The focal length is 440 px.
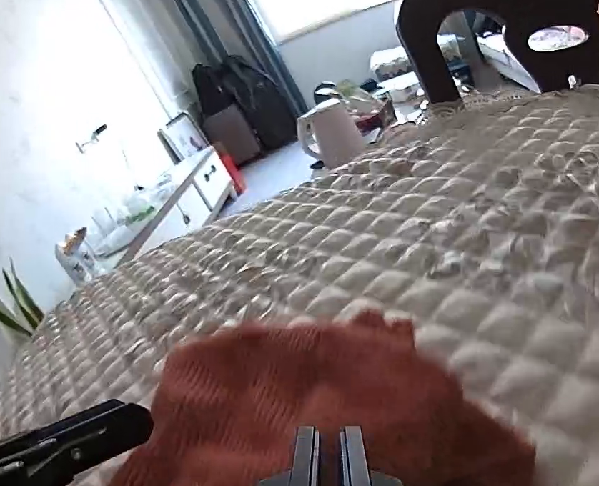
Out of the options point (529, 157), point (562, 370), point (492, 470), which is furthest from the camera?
point (529, 157)

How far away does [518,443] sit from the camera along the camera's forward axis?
13.5cm

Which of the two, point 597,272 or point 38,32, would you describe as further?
point 38,32

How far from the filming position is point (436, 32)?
46.8 cm

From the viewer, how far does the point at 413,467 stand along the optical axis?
12.8 centimetres

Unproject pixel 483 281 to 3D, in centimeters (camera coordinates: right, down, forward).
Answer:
(10.5, 1.9, 23.8)

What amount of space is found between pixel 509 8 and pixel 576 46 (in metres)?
0.096

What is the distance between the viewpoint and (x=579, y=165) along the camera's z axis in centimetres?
29.3

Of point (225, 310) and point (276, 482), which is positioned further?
point (225, 310)

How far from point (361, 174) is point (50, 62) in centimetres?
267.3

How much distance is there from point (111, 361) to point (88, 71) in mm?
2864

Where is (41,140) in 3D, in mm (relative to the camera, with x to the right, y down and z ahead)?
(-1384, -619, 2064)

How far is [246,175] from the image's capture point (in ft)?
12.043

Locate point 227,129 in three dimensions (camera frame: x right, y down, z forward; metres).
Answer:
(-0.633, -1.024, 3.799)

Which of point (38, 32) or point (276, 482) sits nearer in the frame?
point (276, 482)

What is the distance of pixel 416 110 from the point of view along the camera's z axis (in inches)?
63.51

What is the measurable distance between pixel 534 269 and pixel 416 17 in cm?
37.7

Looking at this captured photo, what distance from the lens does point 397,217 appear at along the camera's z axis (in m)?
0.345

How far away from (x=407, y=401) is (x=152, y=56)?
3962mm

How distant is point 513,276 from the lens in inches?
9.07

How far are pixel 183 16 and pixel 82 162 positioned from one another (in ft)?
7.282

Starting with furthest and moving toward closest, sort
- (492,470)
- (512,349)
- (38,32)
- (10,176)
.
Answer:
(38,32), (10,176), (512,349), (492,470)

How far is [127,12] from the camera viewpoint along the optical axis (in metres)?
3.268
